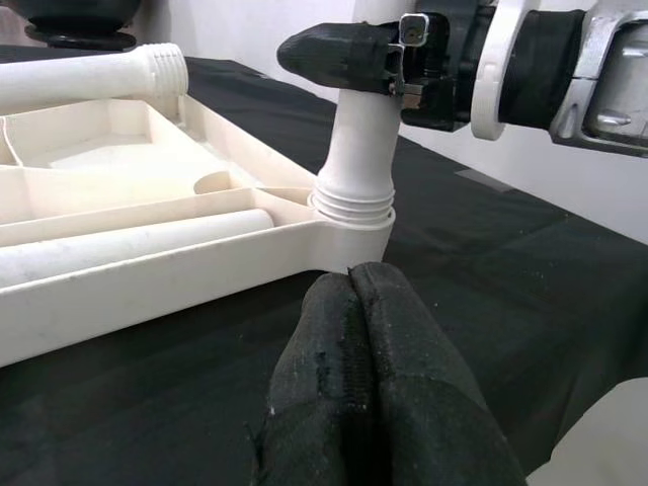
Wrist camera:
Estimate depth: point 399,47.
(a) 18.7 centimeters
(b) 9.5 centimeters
a
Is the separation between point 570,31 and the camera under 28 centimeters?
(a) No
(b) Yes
b
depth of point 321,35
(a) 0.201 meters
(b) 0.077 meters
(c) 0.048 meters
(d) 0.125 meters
a
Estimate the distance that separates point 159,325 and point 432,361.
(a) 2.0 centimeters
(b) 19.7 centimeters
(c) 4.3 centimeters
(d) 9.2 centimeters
b
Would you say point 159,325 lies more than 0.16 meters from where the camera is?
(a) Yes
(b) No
a
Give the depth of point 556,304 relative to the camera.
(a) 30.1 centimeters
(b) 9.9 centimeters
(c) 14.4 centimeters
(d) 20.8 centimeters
a
